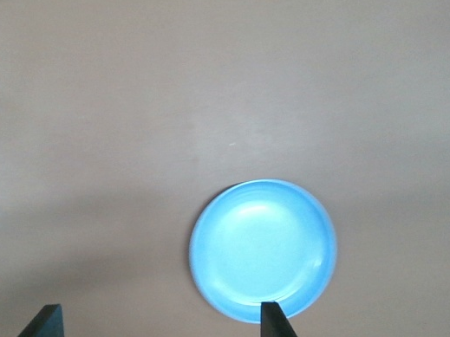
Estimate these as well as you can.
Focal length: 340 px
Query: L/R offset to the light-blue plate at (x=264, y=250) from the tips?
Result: 12.6 cm right, roughly.
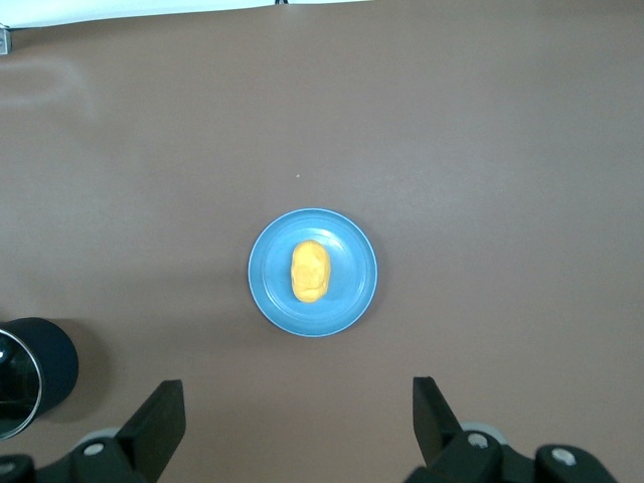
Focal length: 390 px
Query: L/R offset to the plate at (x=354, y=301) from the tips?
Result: 6.2 cm right, roughly.
